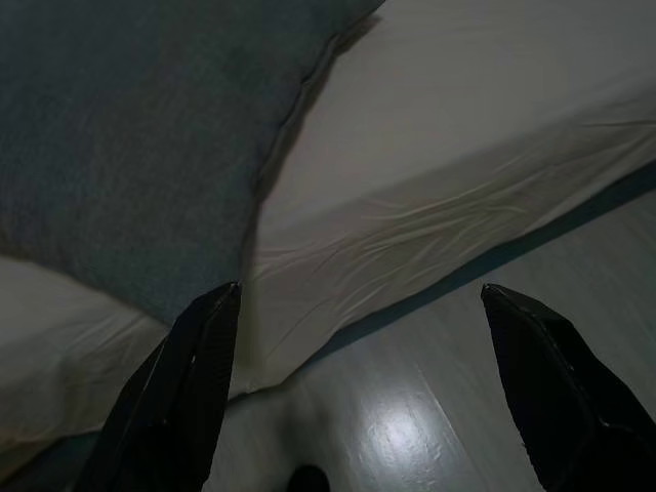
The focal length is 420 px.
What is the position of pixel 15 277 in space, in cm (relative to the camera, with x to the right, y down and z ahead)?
(-23.3, 2.9, 30.9)

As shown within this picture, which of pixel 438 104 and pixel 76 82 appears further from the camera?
pixel 438 104

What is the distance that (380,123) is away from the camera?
15.33 inches

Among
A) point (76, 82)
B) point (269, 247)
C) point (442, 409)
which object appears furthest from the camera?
point (442, 409)

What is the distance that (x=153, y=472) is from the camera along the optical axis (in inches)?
2.59

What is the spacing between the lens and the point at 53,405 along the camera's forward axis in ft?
1.177

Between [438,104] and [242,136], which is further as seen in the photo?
[438,104]

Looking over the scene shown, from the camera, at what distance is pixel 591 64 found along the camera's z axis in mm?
438

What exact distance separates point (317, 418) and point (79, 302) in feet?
1.562

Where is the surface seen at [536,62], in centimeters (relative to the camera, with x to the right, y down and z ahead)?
(22.2, -18.7, 43.9)

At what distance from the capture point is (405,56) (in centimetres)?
44.2

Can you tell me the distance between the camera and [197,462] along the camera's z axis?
76 mm

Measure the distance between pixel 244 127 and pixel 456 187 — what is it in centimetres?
21.5

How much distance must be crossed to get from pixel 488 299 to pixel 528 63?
1.377 ft

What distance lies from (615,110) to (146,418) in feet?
1.720

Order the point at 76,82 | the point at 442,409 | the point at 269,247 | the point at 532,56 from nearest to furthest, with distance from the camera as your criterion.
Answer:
the point at 76,82 < the point at 269,247 < the point at 532,56 < the point at 442,409

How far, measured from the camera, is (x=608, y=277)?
80.0cm

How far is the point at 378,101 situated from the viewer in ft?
1.330

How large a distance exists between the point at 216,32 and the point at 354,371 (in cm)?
57.2

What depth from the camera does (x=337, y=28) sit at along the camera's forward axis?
1.283 ft

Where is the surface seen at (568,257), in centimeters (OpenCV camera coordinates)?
(47.8, 3.8, 82.1)

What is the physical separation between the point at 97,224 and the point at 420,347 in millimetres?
598

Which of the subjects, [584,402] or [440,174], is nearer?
[584,402]
